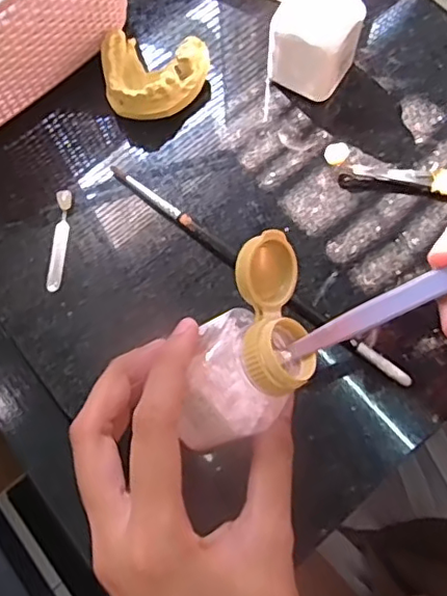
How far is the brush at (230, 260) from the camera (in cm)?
30.6
